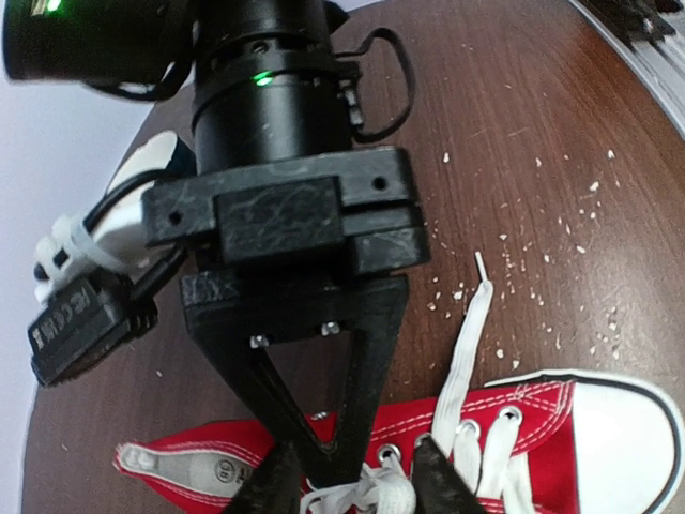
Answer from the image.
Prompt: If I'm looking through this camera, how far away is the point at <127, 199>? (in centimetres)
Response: Somewhere near 9.4cm.

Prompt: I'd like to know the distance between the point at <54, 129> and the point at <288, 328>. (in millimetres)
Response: Best guess: 606mm.

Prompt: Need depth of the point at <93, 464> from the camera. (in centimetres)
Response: Roughly 23.5cm from the viewpoint.

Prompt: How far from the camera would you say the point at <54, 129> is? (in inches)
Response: Maybe 16.2in.

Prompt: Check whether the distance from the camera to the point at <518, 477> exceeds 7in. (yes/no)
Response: No

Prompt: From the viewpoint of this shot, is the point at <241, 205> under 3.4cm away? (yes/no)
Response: No

